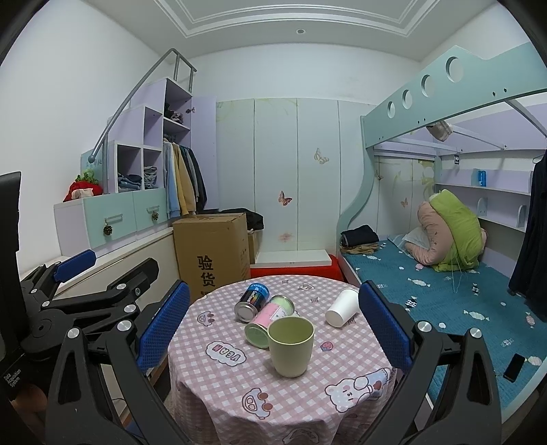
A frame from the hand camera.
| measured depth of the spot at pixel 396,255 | 1.57 m. |
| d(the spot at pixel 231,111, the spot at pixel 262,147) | 0.49 m. |
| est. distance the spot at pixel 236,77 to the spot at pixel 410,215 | 2.28 m. |
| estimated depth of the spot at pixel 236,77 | 1.76 m. |
